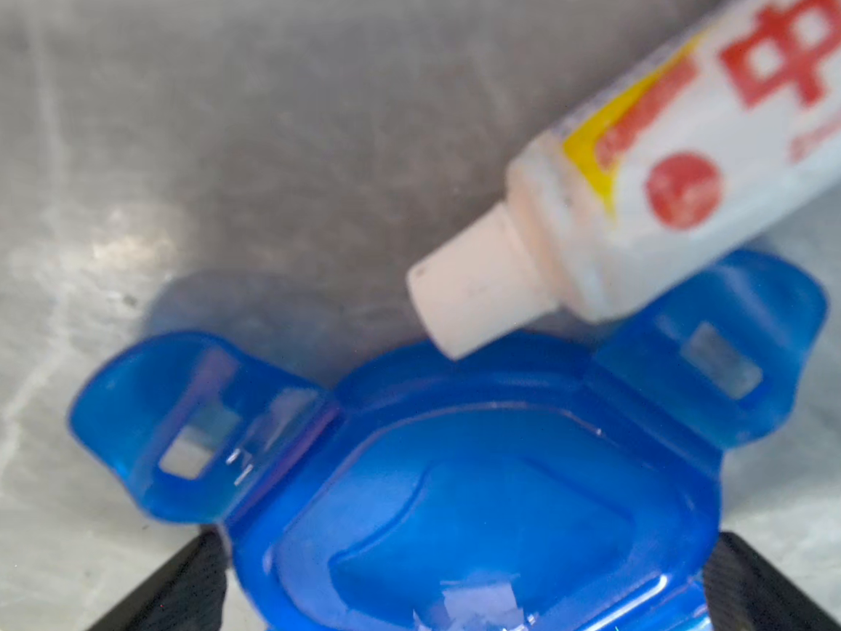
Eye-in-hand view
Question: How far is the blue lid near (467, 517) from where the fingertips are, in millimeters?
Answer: 19

